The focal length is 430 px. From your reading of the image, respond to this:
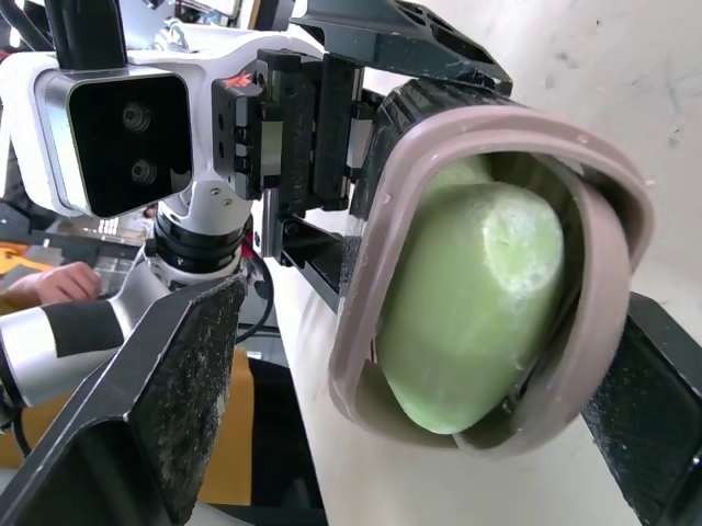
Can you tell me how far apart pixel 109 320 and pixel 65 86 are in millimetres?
243

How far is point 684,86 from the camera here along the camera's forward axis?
116mm

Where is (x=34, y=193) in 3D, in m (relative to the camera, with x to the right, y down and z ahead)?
(-0.102, -0.022, 0.135)

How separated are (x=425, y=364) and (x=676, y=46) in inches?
4.88

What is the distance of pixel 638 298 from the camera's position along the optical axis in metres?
0.07

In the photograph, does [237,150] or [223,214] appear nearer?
[237,150]

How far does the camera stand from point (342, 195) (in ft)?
0.53

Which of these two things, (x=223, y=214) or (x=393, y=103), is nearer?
(x=393, y=103)

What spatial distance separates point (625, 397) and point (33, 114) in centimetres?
15.7

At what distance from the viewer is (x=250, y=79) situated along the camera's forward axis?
0.14 meters

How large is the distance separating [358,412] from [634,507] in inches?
1.86

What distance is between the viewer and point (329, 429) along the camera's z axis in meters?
0.27

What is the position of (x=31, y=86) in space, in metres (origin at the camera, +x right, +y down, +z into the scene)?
(-0.088, -0.049, 0.116)

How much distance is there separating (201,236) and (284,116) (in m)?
0.16

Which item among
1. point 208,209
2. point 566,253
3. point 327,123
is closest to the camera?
point 566,253

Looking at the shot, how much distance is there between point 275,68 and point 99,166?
0.195 ft

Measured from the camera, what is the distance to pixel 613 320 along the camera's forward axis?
5.5 centimetres

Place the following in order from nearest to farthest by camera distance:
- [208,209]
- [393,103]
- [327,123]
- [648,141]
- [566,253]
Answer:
[566,253], [393,103], [648,141], [327,123], [208,209]

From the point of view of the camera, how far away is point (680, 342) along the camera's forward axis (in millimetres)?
65

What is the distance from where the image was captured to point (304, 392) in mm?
321

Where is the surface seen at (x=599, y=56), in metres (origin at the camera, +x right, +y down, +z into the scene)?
(0.082, -0.069, 0.142)

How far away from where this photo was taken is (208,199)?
257 mm

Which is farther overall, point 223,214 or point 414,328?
point 223,214
